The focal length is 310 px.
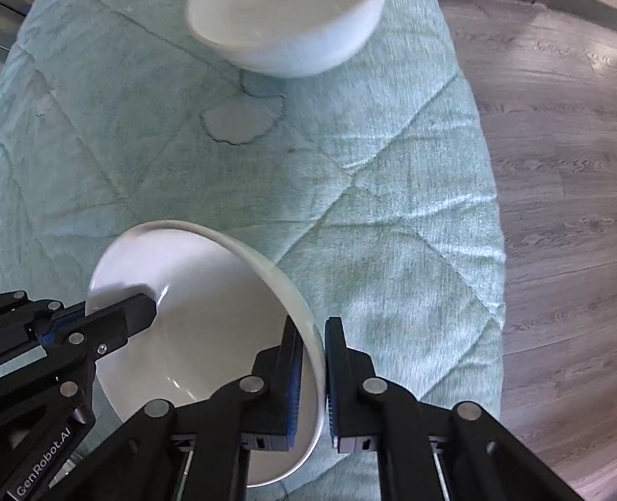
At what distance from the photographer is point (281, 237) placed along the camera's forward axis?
151 mm

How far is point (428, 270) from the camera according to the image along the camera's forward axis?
0.14 m

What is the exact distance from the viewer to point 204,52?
0.16 meters

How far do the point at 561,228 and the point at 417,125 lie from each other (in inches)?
25.53

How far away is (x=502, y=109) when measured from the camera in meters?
0.54

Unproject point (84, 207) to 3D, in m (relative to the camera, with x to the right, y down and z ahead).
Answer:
(-0.168, -0.031, 0.183)

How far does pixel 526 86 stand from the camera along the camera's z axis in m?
0.52

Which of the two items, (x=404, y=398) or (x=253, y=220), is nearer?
(x=404, y=398)

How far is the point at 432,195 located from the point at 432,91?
5.6 centimetres

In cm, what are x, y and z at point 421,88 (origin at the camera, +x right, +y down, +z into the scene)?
(5.9, -8.4, 13.5)

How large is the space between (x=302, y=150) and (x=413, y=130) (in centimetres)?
5.7

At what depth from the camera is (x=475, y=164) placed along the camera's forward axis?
0.431 feet

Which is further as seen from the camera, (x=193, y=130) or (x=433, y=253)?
(x=193, y=130)

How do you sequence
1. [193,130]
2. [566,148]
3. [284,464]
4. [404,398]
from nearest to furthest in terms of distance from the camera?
1. [404,398]
2. [284,464]
3. [193,130]
4. [566,148]

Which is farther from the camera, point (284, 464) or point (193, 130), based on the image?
point (193, 130)

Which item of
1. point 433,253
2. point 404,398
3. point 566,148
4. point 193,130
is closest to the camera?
point 404,398

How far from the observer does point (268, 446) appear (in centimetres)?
6.4

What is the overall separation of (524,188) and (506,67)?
308 mm

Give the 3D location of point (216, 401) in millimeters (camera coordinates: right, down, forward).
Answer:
(-24, 39, 70)

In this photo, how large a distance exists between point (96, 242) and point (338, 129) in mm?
177

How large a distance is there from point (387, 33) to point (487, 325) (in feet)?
0.55

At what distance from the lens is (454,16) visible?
546mm

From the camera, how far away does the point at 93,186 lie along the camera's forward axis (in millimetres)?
181
